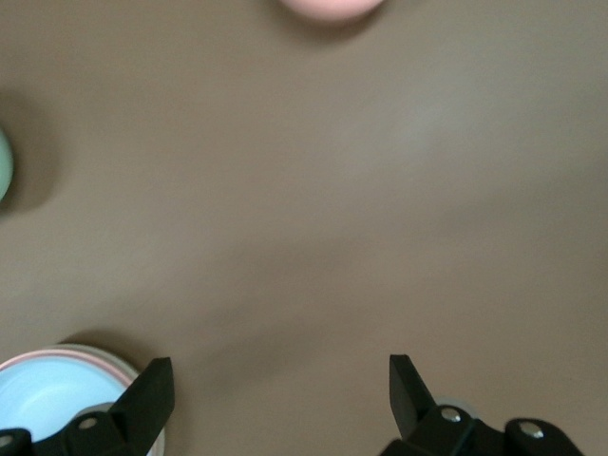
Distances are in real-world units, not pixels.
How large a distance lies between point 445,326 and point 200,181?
0.296 m

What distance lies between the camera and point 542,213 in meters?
0.364

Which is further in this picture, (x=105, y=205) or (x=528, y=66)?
(x=105, y=205)

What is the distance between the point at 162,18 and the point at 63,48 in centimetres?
11.2

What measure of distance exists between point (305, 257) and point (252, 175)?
10.2 cm

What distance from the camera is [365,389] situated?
391mm

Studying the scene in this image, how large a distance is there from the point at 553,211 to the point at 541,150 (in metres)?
0.062

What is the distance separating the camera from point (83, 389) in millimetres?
373

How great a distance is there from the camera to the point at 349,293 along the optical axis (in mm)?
385

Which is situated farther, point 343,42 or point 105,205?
point 105,205

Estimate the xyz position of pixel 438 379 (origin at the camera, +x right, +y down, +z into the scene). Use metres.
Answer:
(0.139, 0.158, 0.384)

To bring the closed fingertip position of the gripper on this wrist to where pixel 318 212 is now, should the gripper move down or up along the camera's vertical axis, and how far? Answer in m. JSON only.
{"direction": "up", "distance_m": 0.077}

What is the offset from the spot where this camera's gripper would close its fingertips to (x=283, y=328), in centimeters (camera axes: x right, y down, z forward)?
(-1.4, 4.6, 22.9)

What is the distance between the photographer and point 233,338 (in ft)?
1.303

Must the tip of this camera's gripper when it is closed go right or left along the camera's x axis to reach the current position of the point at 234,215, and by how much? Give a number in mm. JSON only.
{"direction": "left", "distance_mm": 65}

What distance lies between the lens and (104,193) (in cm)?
39.3

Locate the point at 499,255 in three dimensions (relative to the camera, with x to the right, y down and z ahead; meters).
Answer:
(0.195, 0.026, 0.370)

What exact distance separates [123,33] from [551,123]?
44.0 cm

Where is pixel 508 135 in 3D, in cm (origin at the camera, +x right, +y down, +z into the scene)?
(20.0, -9.3, 36.0)

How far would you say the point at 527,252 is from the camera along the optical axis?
0.369 metres

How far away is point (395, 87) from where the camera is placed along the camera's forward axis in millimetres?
363

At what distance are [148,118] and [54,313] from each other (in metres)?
0.243

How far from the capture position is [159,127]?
15.07 inches

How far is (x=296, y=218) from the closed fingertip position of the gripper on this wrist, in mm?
229
